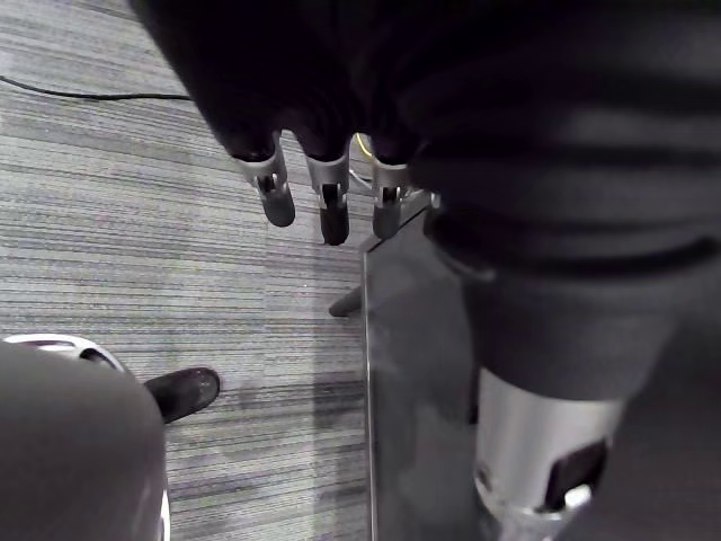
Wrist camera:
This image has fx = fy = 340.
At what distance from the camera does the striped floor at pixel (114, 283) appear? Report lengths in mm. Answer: 509 mm.
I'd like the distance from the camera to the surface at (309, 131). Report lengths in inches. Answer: 4 in.
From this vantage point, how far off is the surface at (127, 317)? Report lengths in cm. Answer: 51 cm.
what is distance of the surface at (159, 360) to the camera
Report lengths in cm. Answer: 51 cm.
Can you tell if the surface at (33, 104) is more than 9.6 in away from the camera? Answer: Yes.
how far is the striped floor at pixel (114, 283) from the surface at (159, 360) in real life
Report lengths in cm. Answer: 13 cm.
